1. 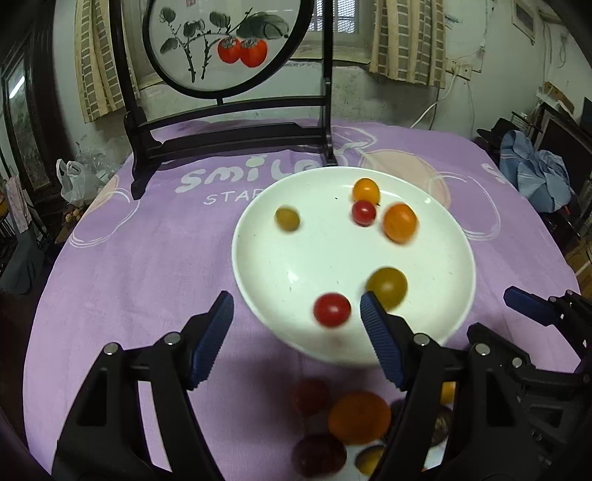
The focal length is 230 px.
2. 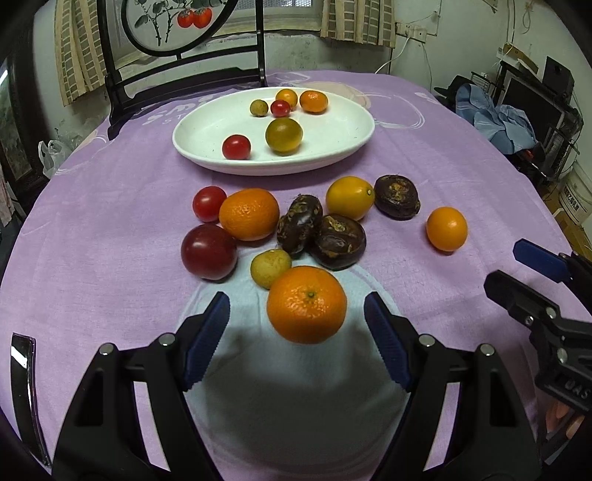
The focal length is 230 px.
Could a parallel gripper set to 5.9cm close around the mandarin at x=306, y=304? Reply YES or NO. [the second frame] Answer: YES
